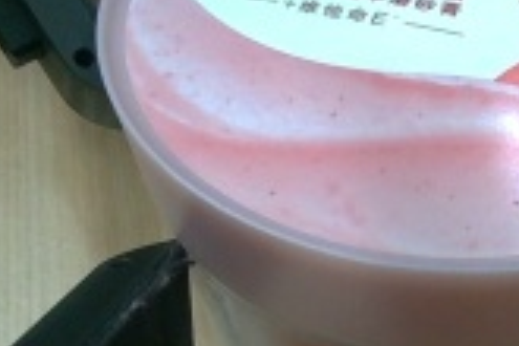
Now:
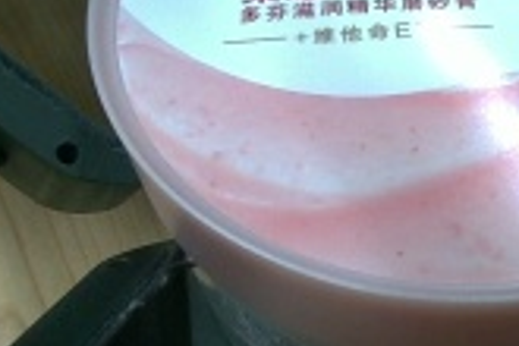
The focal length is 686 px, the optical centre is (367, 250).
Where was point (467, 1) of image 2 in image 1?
moved
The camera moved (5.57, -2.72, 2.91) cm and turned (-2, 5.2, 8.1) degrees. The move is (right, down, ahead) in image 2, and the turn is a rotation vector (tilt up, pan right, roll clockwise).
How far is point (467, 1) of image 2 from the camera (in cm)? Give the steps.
Match in image 1: it moved, so can't triangulate
Depth ≈ 9.0 cm
